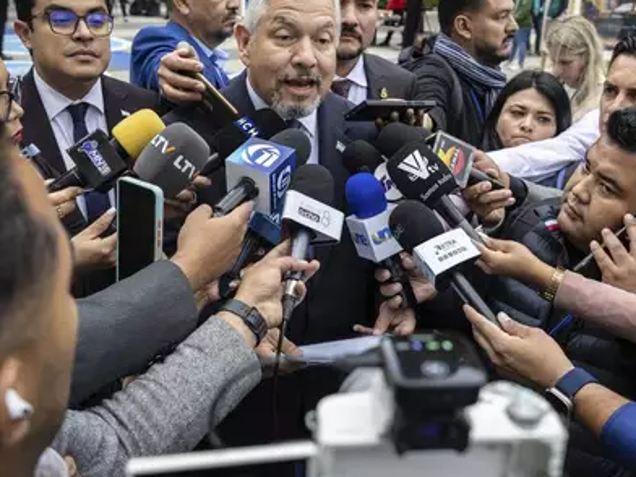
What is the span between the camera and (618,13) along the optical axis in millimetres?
7953

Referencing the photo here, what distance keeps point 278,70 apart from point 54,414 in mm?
1442

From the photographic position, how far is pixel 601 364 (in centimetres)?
163

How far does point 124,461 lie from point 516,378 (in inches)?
32.8

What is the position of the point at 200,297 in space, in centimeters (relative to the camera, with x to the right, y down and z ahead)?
(-26, 13, 158)

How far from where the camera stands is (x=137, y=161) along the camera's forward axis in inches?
67.5

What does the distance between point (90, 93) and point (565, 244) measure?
188 cm

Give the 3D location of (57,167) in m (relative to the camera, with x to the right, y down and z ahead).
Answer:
(-0.89, -0.25, 2.49)

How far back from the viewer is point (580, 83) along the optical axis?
375 centimetres

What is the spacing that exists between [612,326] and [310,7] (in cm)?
126

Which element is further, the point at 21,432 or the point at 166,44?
the point at 166,44

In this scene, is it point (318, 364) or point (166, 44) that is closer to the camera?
point (318, 364)

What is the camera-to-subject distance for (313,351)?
1530 millimetres

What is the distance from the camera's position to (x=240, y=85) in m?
2.22

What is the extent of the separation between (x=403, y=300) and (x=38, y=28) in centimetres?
187

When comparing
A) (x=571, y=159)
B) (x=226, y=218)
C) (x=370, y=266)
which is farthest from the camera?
(x=571, y=159)

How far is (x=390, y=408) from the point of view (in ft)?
2.06

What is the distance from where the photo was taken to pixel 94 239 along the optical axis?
1864 mm

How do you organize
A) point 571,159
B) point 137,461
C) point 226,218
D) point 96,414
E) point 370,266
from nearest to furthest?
1. point 137,461
2. point 96,414
3. point 226,218
4. point 370,266
5. point 571,159

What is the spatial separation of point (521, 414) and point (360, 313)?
54.0 inches

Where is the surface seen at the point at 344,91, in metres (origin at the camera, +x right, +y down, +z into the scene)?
(0.13, -0.71, 3.29)

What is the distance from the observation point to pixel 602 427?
1.32 meters

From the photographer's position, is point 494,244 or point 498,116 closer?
point 494,244
